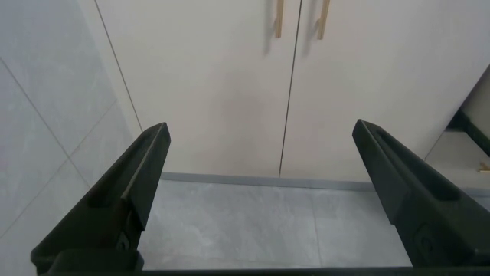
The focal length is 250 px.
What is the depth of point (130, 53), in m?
0.53
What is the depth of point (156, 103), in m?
0.61
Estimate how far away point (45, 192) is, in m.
0.42
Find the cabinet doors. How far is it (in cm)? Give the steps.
Pixel: (298, 91)
Edge pixels: (291, 91), (470, 91)
Size in the image = 470 - 291 = 179 px
Real size ≈ 37.3 cm
Distance = focal length × real size / size in the image = 250 × 37.3 / 179 = 52.1 cm
